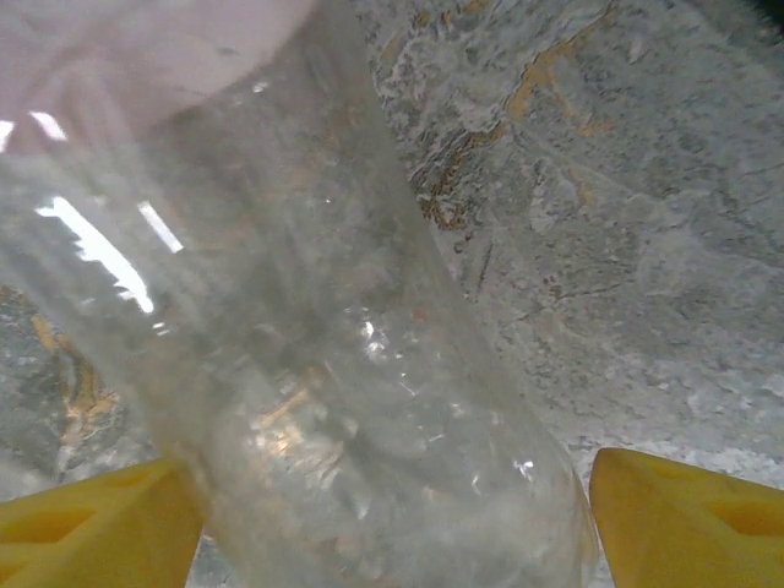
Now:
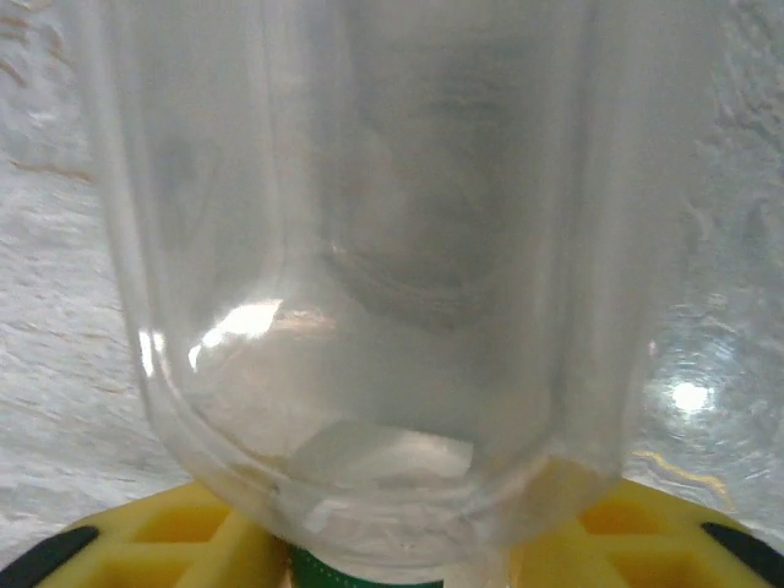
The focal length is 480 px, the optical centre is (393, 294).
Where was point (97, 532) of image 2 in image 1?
on the gripper
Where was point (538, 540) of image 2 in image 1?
on the gripper
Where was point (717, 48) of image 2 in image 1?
out of view
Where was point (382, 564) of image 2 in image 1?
out of view
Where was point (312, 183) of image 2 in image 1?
out of view
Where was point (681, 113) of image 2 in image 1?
out of view
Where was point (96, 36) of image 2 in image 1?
out of view
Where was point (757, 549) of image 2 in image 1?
on the gripper
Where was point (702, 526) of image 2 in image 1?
on the gripper
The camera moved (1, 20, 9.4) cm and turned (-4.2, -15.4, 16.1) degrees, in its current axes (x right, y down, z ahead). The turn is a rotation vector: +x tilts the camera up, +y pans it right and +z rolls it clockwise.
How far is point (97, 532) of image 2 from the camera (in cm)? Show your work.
Match in image 1: it moves with the camera, so can't triangulate
Depth ≈ 6.2 cm
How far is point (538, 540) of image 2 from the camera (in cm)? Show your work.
Match in image 1: it moves with the camera, so can't triangulate
Depth ≈ 6.4 cm
